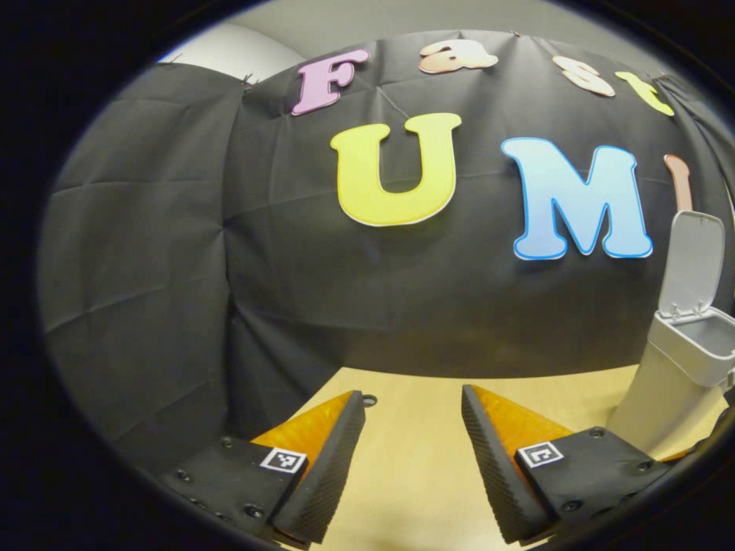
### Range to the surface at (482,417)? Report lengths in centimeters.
9.0 cm.

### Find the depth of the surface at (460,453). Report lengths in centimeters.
33.2 cm.

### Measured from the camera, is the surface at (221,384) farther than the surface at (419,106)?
Yes.

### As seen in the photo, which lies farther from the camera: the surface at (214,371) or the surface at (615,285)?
The surface at (214,371).

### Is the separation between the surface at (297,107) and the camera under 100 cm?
Yes.

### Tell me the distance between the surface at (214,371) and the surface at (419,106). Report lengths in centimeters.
113.7 cm.

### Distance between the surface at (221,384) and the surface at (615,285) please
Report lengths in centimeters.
127.4 cm.

